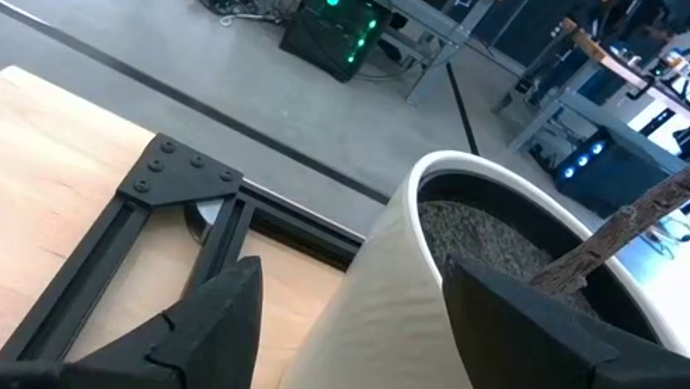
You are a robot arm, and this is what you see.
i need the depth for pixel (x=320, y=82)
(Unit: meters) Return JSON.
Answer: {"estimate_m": 2.66}
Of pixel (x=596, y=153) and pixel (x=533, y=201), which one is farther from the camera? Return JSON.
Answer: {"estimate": "pixel (x=596, y=153)"}
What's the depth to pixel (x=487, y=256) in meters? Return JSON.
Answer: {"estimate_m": 0.20}
